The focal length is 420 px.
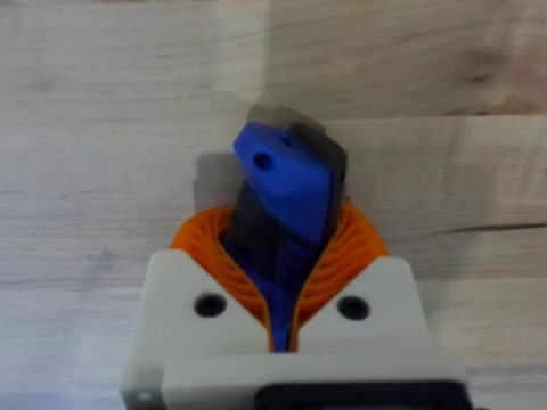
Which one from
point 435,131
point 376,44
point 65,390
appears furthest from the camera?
point 65,390

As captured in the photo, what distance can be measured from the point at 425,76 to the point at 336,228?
0.08m

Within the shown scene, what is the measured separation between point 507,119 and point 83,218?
213 mm

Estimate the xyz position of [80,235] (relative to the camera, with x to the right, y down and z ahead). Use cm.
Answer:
(-10.2, 1.6, 22.0)

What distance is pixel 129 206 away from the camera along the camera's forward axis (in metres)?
0.21

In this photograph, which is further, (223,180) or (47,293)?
(47,293)

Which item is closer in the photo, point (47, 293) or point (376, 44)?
point (376, 44)

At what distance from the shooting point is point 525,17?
16.9 centimetres

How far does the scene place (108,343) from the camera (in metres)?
0.26

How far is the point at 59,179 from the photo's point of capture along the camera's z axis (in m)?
0.20

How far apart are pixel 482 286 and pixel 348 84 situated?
14.7cm

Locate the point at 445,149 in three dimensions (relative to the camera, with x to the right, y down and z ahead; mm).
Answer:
(82, -27, 201)

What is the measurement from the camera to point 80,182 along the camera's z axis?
0.20m

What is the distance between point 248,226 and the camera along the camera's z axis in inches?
6.66

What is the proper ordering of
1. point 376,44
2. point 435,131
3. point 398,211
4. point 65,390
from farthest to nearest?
1. point 65,390
2. point 398,211
3. point 435,131
4. point 376,44

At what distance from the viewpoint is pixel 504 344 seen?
0.877 ft

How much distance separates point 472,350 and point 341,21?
220 millimetres

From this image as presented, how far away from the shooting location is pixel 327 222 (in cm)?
16.6

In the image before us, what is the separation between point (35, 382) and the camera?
273 millimetres

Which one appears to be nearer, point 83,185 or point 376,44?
point 376,44

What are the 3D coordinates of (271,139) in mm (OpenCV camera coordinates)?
(-1, -27, 170)

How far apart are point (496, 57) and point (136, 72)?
0.15 meters

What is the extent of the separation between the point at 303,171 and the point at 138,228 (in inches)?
4.07
